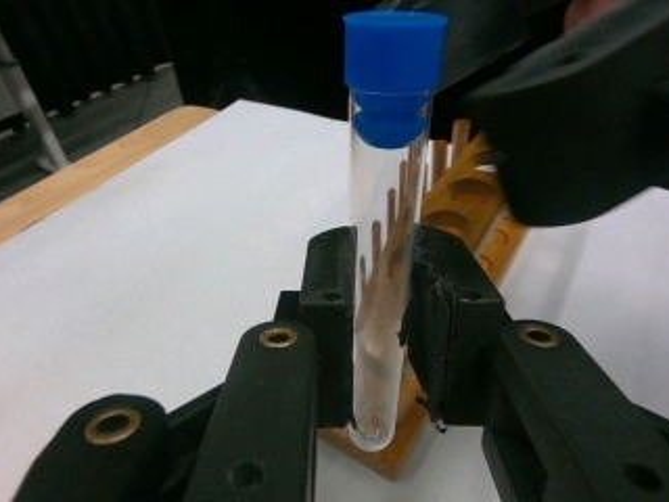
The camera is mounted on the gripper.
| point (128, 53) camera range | 2.212 m |
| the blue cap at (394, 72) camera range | 0.060 m |
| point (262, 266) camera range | 0.311 m |
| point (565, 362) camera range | 0.063 m |
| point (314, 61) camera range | 1.106 m |
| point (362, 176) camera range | 0.072 m |
